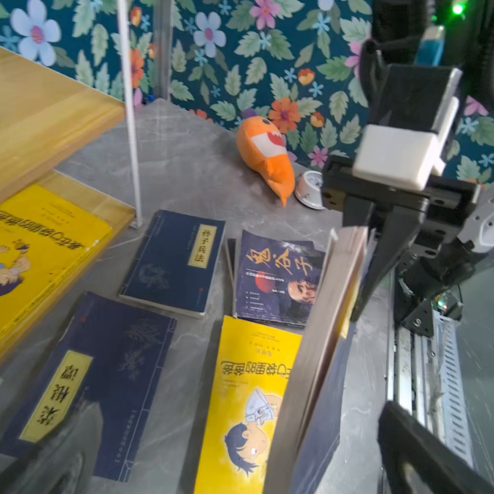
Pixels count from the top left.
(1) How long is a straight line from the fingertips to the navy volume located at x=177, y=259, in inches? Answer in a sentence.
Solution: The distance separating the navy volume located at x=177, y=259 from the fingertips is 15.6 inches.
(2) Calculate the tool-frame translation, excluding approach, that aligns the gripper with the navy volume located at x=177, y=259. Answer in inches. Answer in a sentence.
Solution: The gripper should go 4.0 inches to the left and 5.1 inches down.
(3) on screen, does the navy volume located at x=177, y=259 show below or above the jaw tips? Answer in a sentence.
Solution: In the image, the navy volume located at x=177, y=259 is above the jaw tips.
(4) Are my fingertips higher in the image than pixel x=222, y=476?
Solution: Yes.
